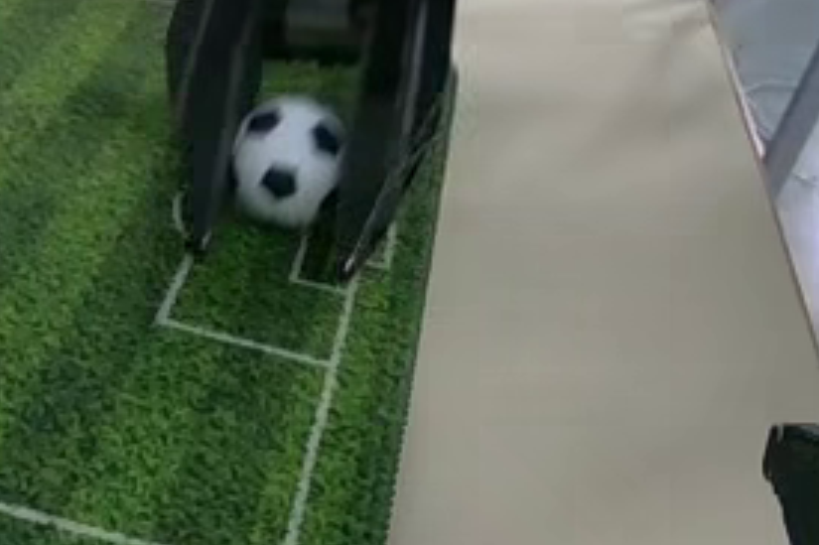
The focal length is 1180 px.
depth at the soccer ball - 0.213 meters
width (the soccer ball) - 0.020 meters
